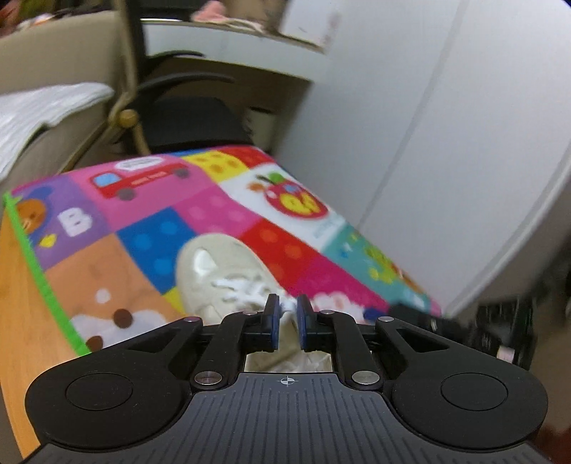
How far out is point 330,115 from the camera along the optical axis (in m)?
1.024

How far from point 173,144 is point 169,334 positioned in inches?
29.34

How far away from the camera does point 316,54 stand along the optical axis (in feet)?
3.424

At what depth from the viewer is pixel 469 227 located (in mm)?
467

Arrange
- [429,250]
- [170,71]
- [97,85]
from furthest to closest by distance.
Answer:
1. [170,71]
2. [97,85]
3. [429,250]

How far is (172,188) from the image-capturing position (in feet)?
1.170

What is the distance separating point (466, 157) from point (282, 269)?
468 mm

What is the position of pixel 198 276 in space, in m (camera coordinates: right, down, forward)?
(-0.079, 0.035, 0.231)

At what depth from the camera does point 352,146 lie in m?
0.883

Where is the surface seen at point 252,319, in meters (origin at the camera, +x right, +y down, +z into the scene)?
(-0.013, 0.031, 0.098)

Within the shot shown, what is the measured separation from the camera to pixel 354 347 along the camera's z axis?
0.074 meters

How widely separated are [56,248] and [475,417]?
13.61 inches

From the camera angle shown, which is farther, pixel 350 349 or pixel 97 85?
pixel 97 85

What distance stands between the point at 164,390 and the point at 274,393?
0.089ft

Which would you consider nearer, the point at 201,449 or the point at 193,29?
the point at 201,449

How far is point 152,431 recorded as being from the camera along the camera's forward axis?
0.039 meters

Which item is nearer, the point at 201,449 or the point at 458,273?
the point at 201,449

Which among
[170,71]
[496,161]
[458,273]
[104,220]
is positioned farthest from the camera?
[170,71]

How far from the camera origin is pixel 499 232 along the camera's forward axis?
397 millimetres

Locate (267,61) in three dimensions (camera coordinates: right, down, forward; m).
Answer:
(-0.086, -0.809, 1.036)

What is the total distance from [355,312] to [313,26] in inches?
52.97

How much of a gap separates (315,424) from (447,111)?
0.676 m

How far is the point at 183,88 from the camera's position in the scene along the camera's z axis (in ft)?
4.072
